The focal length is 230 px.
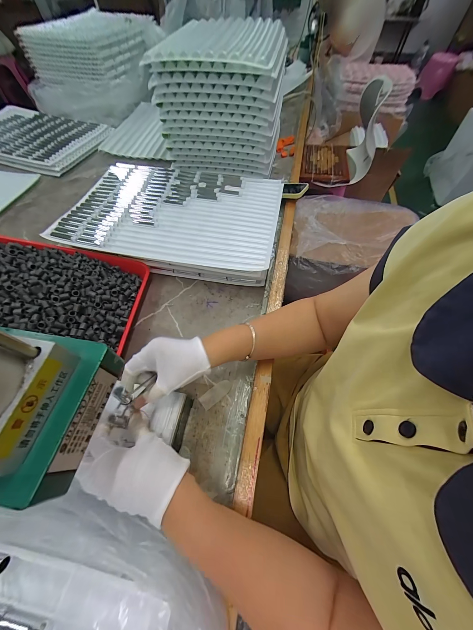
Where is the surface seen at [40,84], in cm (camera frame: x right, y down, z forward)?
(-79.6, -93.7, 92.1)

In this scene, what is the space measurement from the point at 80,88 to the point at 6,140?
1.117 feet

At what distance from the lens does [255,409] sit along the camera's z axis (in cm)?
36.7

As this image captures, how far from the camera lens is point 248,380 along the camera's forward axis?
16.12 inches

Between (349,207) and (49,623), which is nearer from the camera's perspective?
(49,623)

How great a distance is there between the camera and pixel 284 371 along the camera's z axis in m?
0.47

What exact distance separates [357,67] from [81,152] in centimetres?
196.3

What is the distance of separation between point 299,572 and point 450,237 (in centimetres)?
34.9

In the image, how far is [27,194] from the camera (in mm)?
715

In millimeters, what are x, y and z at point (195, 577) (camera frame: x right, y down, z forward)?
(-43, 278, 239)

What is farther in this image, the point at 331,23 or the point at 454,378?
the point at 331,23

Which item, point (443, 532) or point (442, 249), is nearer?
point (443, 532)

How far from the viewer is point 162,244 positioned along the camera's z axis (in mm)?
494

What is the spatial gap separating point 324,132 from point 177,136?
138.7cm

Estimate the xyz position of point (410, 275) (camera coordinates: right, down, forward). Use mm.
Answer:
(160, -36, 208)

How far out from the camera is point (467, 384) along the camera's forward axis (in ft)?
0.46

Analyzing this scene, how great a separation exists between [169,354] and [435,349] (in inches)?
10.47

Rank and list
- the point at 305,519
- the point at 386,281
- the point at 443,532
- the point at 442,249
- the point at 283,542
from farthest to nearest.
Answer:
the point at 305,519 > the point at 283,542 > the point at 386,281 > the point at 442,249 > the point at 443,532

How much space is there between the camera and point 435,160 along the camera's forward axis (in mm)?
1853

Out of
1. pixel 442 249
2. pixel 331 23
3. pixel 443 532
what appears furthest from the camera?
pixel 331 23

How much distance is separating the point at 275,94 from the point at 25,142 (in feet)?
2.94

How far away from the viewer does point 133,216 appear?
1.768ft

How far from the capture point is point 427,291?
0.19 metres
